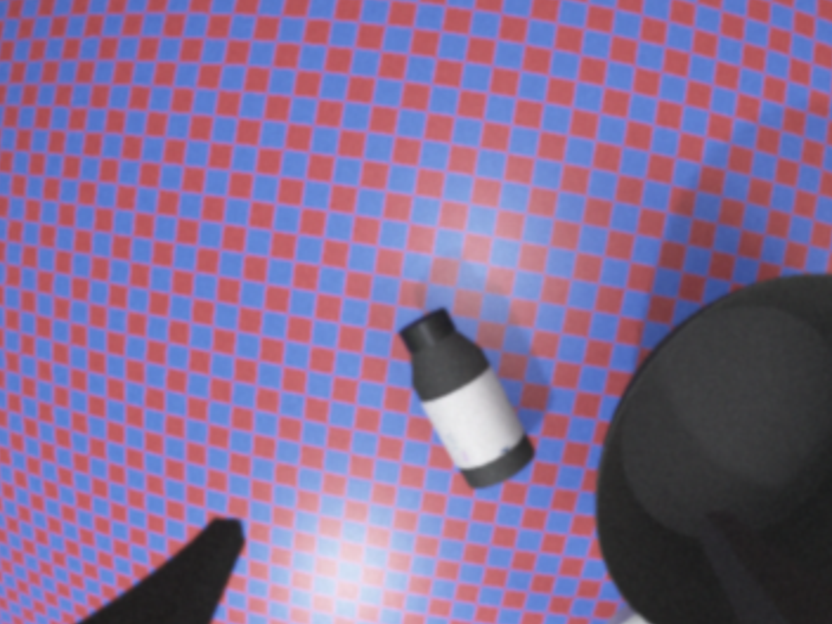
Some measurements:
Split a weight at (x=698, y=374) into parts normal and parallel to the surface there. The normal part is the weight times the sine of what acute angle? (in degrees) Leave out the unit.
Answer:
90
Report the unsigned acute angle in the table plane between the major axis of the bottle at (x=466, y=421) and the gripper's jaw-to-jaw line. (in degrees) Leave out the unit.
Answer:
63
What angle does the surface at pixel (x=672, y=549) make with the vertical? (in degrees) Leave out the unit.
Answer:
23
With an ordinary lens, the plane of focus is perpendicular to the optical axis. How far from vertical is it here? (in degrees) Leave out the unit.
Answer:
78
